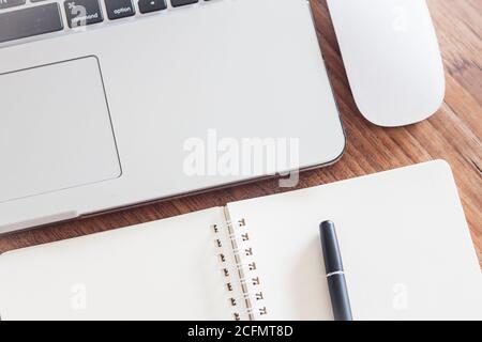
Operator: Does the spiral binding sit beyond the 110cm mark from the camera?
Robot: No.
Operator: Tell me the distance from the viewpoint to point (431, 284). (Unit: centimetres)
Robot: 51.0
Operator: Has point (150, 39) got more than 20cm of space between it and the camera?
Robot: Yes.
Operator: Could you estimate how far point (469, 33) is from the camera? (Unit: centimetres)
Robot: 54.1
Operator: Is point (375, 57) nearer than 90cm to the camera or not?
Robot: Yes.
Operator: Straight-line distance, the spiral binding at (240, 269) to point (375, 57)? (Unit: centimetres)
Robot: 14.0
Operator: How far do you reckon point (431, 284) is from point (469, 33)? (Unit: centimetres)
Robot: 15.0
